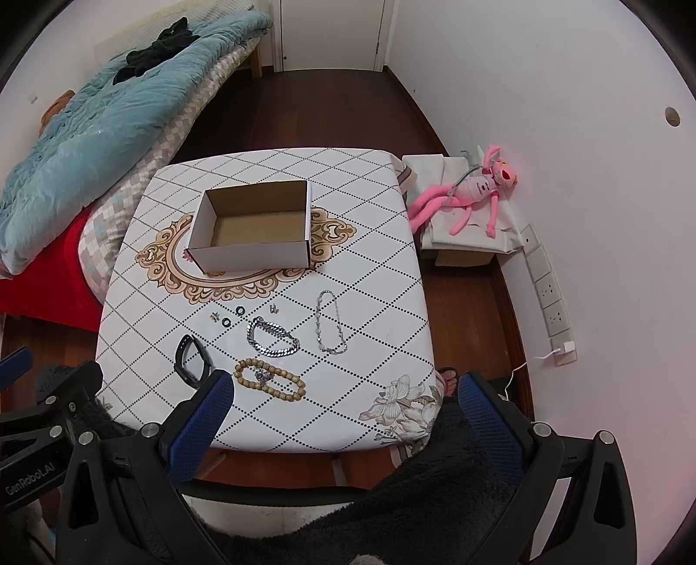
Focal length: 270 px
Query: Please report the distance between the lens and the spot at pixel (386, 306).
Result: 0.388 m
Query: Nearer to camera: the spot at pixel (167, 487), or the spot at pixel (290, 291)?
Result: the spot at pixel (167, 487)
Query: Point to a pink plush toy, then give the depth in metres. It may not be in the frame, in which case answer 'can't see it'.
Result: (470, 191), 0.777 m
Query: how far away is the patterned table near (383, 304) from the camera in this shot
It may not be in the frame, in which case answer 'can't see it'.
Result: 0.389 m
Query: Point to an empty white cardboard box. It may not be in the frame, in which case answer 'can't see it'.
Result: (252, 257)
